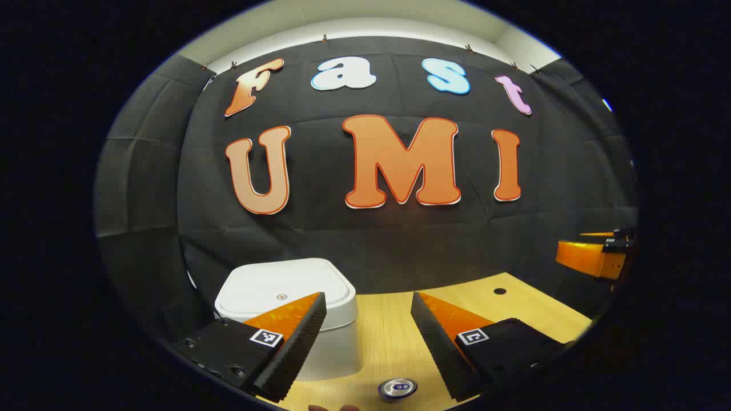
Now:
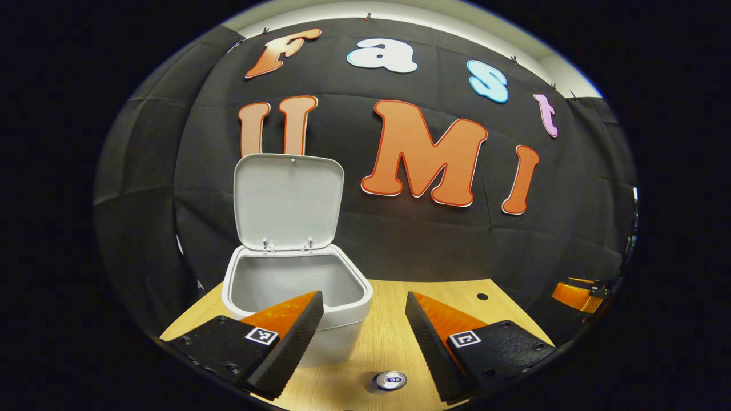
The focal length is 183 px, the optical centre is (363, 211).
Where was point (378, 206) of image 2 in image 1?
[367, 219]
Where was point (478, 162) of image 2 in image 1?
[456, 157]
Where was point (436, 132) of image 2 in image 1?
[405, 136]
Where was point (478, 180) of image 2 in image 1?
[460, 173]
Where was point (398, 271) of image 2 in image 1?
[405, 281]
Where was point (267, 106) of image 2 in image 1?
[249, 141]
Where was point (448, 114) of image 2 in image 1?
[414, 117]
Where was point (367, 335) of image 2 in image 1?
[377, 347]
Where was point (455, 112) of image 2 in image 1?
[420, 113]
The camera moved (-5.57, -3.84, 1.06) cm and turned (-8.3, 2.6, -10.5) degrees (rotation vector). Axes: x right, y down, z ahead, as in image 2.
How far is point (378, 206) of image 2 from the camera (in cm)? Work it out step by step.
Same point in image 1: (367, 219)
Lens distortion: small
Corrected for the turn = (367, 219) rotated by (8.3, -2.6, 10.5) degrees = (360, 192)
Shift in x = 360 - 378 = -18 px
Pixels from centre = 360 - 363 = -3 px
Depth = (focal length * move right - pixels from centre * move ahead) / shift = (183 * (-5.57) - (-3) * 1.06) / (-18) = (-1019.31 - (-3.18)) / (-18) = -1016.13 / (-18) = 56.5 cm
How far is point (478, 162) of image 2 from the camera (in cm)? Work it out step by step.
Same point in image 1: (456, 157)
Lens distortion: too large to triangulate
Depth by eye ≈ 49.5 cm
